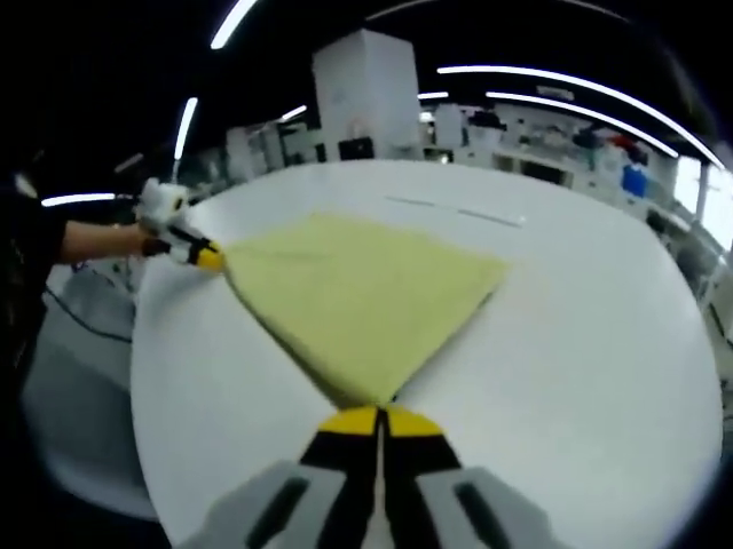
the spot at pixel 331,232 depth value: 35 cm
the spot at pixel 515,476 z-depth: 9 cm
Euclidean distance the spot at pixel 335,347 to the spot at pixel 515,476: 15 cm
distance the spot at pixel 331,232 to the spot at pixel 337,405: 27 cm
